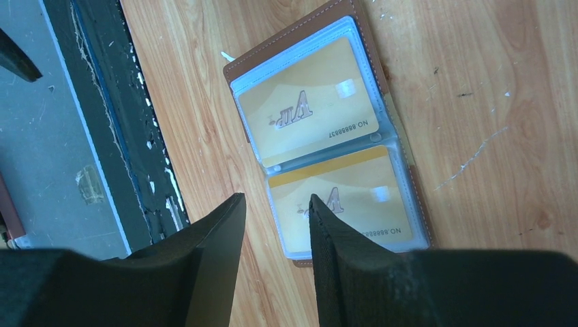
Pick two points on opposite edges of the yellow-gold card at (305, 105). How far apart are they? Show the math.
Real size ≈ 5.3 cm
Opposite edges: (292, 65), (321, 149)
Size in pixels = sqrt((321 - 292)^2 + (149 - 65)^2) = 89 px
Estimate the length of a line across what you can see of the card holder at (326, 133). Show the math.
Real size ≈ 9.5 cm
Opposite edges: (260, 164), (398, 118)
Size in pixels = sqrt((398 - 260)^2 + (164 - 118)^2) = 145 px
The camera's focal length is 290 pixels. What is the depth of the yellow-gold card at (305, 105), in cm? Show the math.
Distance from the camera = focal length * real size / size in pixels = 290 * 5.3 / 89 = 17.3 cm
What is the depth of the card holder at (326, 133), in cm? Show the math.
Distance from the camera = focal length * real size / size in pixels = 290 * 9.5 / 145 = 19.0 cm
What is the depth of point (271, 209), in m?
0.226
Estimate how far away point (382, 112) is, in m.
0.157
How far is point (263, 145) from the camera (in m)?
0.201
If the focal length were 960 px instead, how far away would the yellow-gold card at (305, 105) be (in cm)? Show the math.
Distance from the camera = focal length * real size / size in pixels = 960 * 5.3 / 89 = 57.2 cm
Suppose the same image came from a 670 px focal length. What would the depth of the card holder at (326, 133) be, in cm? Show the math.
Distance from the camera = focal length * real size / size in pixels = 670 * 9.5 / 145 = 43.9 cm
